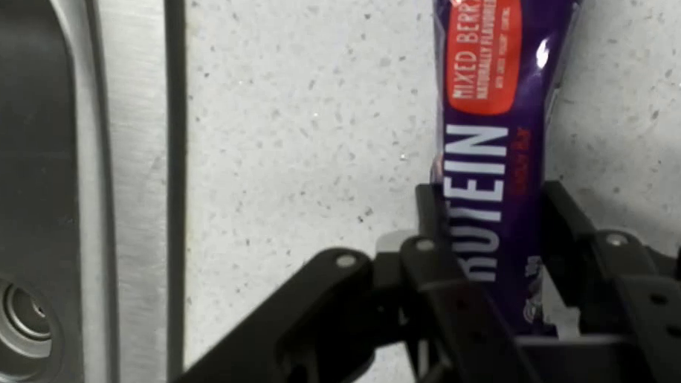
Input: Could you estimate how far the spot at pixel (531, 51) is from the camera in centimetres? Return JSON.
Output: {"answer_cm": 13.4}
Input: Could you estimate how far the spot at pixel (620, 378) is from the camera in centimetres? Return JSON.
Output: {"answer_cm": 8.4}
Input: Could you estimate how far the spot at pixel (168, 86) is from the camera in centimetres? Return JSON.
Output: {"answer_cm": 20.8}
Input: Could you estimate how far the spot at pixel (630, 44) is from the camera in centimetres? Return JSON.
Output: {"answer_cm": 16.5}
